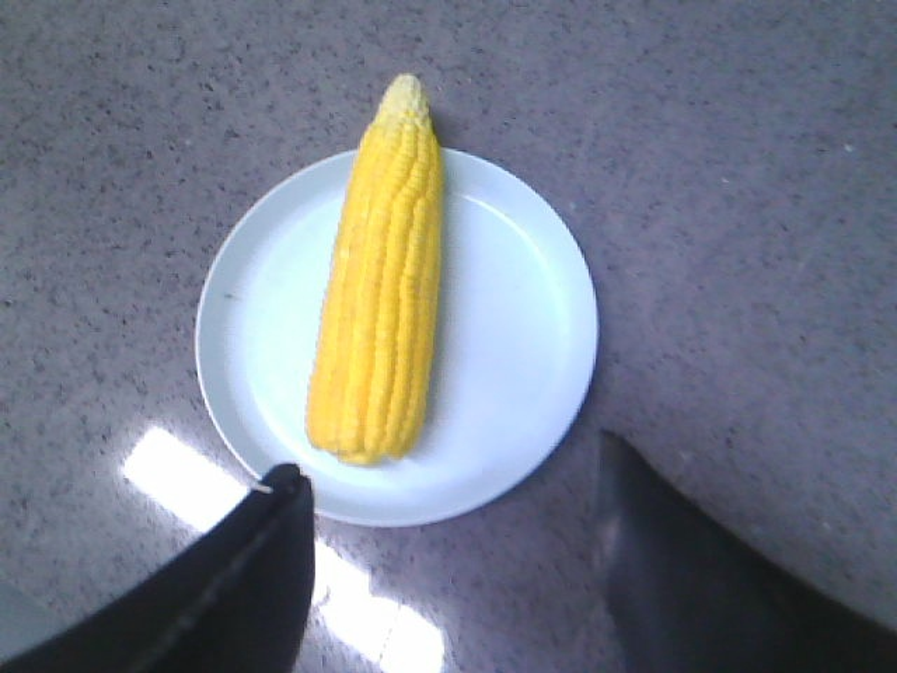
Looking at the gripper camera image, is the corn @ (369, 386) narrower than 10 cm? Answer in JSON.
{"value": true}
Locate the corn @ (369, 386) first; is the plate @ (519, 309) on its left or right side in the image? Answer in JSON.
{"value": "right"}
